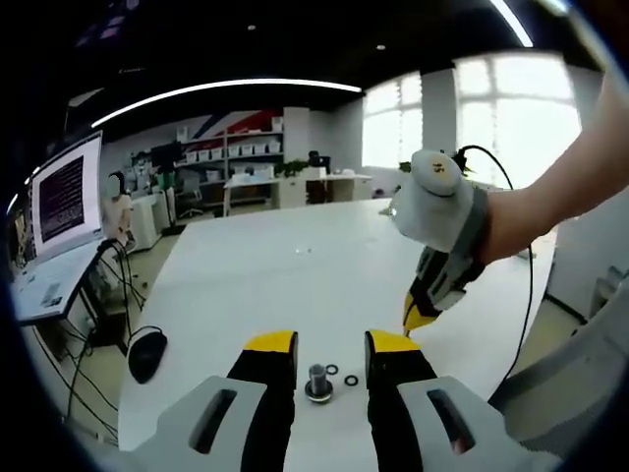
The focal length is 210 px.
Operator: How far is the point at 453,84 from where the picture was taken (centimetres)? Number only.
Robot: 180.8
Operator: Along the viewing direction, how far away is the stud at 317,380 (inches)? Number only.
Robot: 7.5
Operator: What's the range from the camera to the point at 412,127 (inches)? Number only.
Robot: 113.7
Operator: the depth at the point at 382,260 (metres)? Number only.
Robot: 0.569
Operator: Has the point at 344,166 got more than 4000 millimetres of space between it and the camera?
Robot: Yes.
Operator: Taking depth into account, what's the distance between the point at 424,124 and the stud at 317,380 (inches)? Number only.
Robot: 132.6
